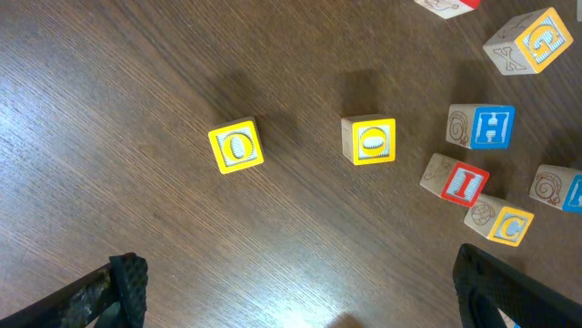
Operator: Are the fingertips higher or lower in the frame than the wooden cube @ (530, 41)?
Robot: lower
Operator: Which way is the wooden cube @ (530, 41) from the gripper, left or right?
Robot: right
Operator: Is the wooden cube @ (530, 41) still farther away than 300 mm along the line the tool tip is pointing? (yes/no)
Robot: no
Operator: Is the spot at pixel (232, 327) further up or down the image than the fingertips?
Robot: down
